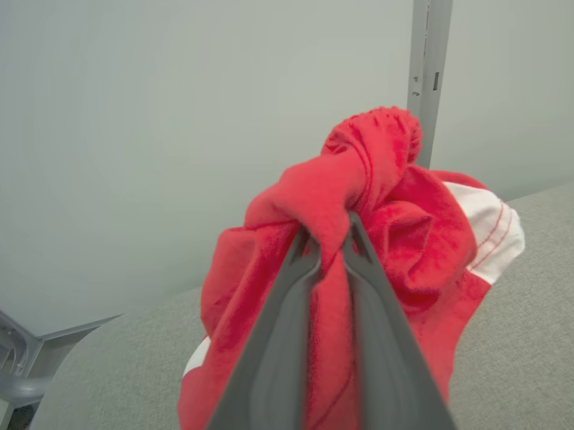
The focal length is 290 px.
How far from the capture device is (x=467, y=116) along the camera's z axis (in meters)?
0.586

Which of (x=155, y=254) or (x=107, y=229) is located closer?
(x=107, y=229)

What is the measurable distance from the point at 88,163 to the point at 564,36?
0.943 m

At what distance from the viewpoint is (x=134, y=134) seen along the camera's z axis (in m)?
0.523

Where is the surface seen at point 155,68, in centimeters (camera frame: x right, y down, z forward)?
(-20.5, -23.0, 46.7)

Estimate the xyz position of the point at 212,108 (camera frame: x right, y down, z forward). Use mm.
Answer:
(-128, -185, 515)

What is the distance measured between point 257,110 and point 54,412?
0.486 meters

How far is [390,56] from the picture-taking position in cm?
49.7

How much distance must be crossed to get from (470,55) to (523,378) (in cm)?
54.7

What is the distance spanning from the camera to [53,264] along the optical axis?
2.169 ft

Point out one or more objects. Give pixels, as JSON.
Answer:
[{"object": "red fabric", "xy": [377, 221]}]

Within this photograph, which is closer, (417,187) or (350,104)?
(417,187)

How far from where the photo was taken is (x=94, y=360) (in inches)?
14.22

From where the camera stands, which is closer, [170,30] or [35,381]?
[170,30]

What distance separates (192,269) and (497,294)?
0.627m

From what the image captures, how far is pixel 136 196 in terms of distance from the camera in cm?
59.5

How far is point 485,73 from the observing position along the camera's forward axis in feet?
1.749

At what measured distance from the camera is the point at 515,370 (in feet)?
0.798
